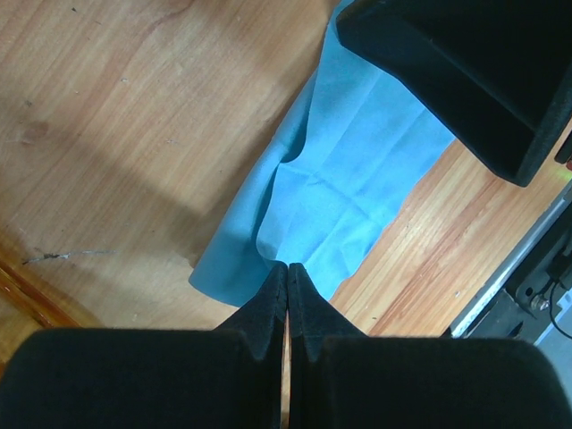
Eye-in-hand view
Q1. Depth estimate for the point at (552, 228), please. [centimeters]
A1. 27.2 centimeters

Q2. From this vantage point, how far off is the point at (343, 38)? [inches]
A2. 5.3 inches

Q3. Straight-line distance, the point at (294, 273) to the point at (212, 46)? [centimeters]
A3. 7.9 centimeters

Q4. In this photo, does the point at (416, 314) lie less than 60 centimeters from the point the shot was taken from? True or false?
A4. True

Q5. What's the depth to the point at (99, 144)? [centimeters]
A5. 12.4 centimeters

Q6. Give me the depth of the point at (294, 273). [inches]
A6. 5.0 inches

